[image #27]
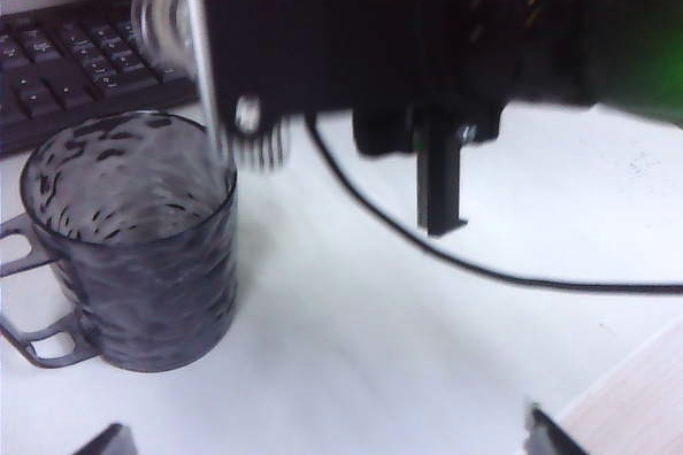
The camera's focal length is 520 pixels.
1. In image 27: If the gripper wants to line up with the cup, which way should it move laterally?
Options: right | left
left
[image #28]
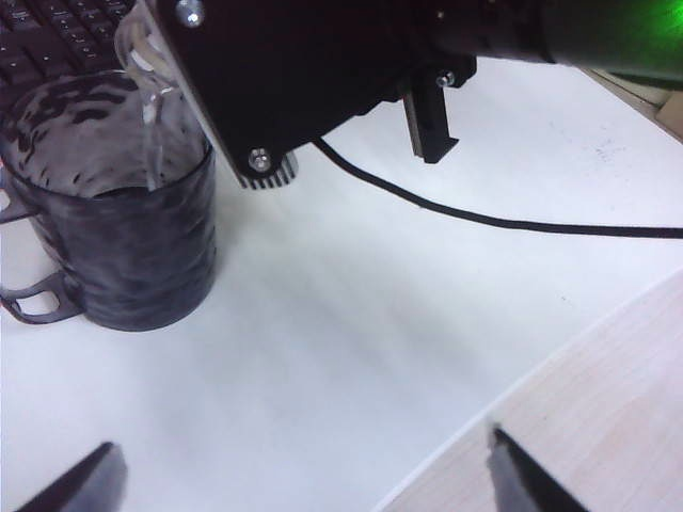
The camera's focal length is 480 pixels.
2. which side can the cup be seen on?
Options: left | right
left
